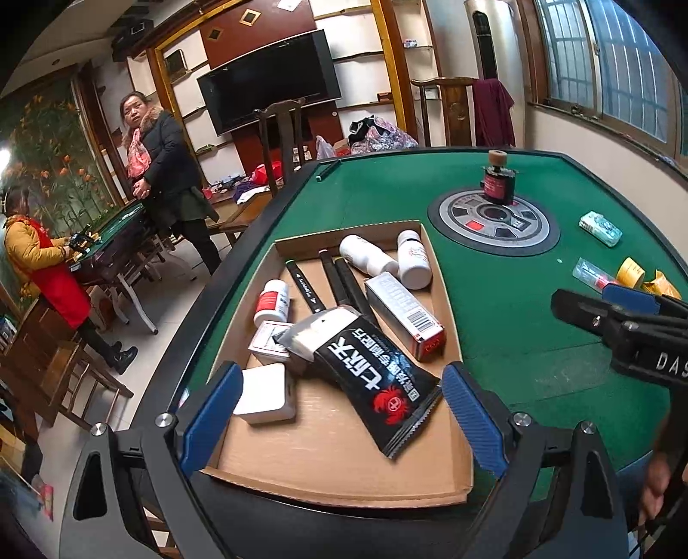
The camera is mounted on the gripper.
the surface at x=414, y=144 distance from lens (inches) = 73.6
distance from camera to the surface at x=408, y=505 (inches) = 4.4
farther from lens, the surface at x=241, y=139 or the surface at x=426, y=483 = surface at x=241, y=139
camera-to-surface at x=190, y=366 distance (inches) = 10.4
range offset the surface at x=311, y=142 behind the surface at x=539, y=268 (inches) = 74.2
the surface at x=414, y=144 to the surface at x=190, y=366 dist (inches) = 86.0
spatial distance the surface at x=408, y=505 to the surface at x=311, y=142 (inches) = 99.8
